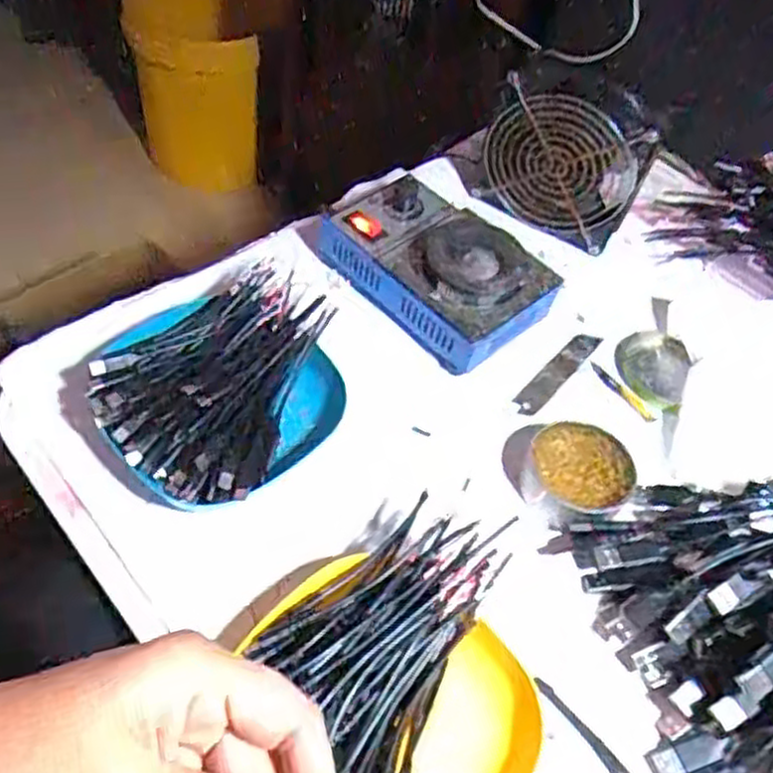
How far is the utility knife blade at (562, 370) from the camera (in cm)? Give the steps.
Endpoints: (593, 336), (519, 413)
Physical size: about 7.5 cm
Size in pixels = sqrt((593 - 519)^2 + (413 - 336)^2) = 107 px
Focal length: about 780 px
Distance = focal length * physical size / size in pixels = 780 * 7.5 / 107 = 54.7 cm
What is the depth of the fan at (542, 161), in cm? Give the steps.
Endpoints: (459, 142), (616, 231)
Physical size: about 14.0 cm
Size in pixels = sqrt((616 - 459)^2 + (231 - 142)^2) = 180 px
Distance = focal length * physical size / size in pixels = 780 * 14.0 / 180 = 60.7 cm
